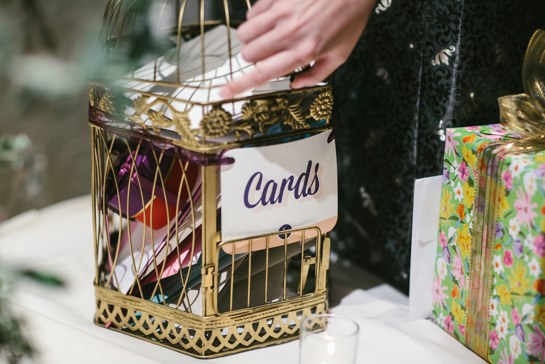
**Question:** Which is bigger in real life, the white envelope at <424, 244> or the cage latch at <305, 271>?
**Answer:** white envelope

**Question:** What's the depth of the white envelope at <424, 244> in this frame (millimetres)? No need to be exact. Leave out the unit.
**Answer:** 911

